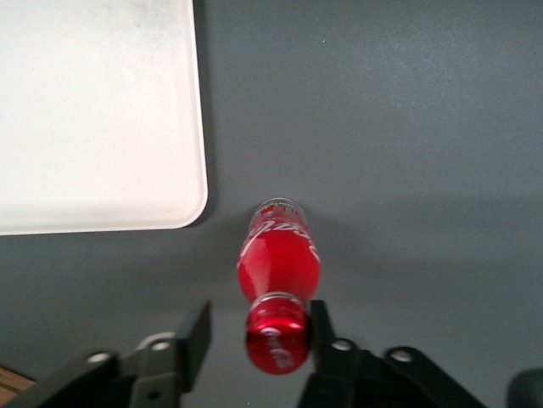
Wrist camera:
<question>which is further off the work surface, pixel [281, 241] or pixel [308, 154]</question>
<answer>It's pixel [281, 241].</answer>
